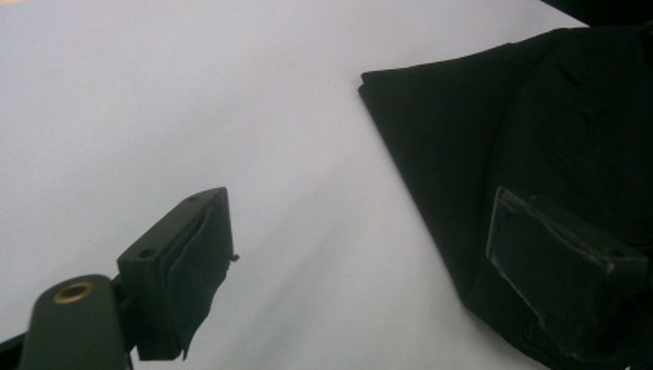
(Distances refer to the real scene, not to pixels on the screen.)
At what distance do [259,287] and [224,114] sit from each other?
11.4 centimetres

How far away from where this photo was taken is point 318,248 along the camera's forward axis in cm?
18.0

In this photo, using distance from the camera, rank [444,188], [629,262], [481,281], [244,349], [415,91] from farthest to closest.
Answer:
[415,91] → [444,188] → [481,281] → [244,349] → [629,262]

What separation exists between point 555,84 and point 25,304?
0.375 meters

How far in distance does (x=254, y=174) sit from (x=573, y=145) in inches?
9.37

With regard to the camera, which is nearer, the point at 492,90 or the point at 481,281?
the point at 481,281

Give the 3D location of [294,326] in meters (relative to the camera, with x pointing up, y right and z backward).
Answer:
(-0.066, -0.015, -0.158)

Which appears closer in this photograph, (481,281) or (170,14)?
(481,281)

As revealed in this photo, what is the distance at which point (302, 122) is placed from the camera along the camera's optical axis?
22.5 centimetres

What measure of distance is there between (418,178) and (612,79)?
0.220 meters

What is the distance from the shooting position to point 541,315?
0.078 metres

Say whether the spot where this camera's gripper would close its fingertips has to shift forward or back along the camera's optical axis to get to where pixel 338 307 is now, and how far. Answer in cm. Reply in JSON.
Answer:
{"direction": "forward", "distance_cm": 5.2}

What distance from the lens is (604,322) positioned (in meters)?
0.066

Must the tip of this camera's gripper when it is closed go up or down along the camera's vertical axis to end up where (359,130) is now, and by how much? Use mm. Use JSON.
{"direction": "up", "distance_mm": 45}

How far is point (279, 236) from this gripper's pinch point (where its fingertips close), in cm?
7.8

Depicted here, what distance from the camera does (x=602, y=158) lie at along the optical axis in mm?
250

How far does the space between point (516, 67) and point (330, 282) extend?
246mm

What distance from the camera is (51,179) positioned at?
17.4 centimetres

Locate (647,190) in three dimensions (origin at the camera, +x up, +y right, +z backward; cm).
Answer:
(-0.4, 23.0, -23.8)

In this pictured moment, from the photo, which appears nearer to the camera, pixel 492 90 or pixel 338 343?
pixel 338 343

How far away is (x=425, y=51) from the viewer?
29.2 centimetres

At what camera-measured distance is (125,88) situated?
0.214 meters

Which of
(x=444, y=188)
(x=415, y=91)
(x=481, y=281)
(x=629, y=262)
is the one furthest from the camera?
(x=415, y=91)

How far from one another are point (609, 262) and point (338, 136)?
17.4 centimetres

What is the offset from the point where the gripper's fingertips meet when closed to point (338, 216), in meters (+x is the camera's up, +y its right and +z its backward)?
(-0.010, -0.003, -0.079)

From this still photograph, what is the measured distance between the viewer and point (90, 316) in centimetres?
5.4

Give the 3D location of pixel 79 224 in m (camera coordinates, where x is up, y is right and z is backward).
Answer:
(-0.019, -0.123, -0.164)
